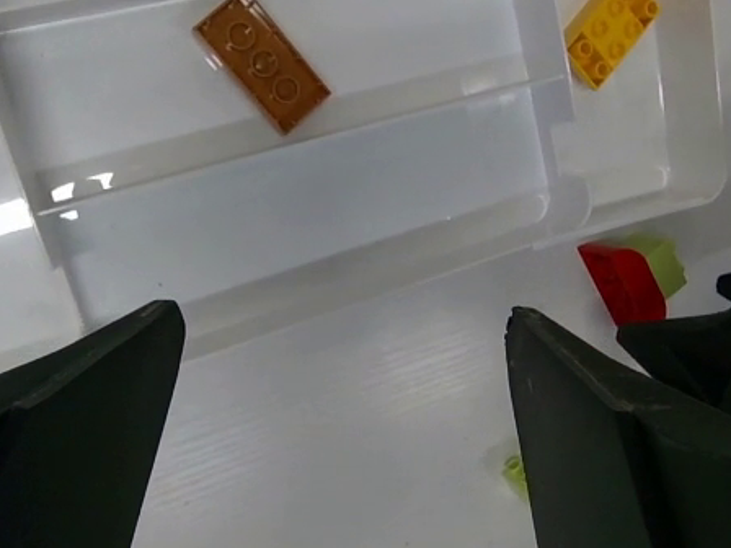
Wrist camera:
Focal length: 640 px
I want the one farther from the camera, the spot at pixel (640, 190) or the spot at pixel (718, 375). Answer in JSON.
Answer: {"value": "spot at pixel (640, 190)"}
What distance is the spot at pixel (482, 493) from the camera at in cm? Answer in JSON.
Answer: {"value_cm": 39.6}
How far from the camera would you say the spot at pixel (423, 110) is in cm? Answer in JSON.
Answer: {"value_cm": 33.8}
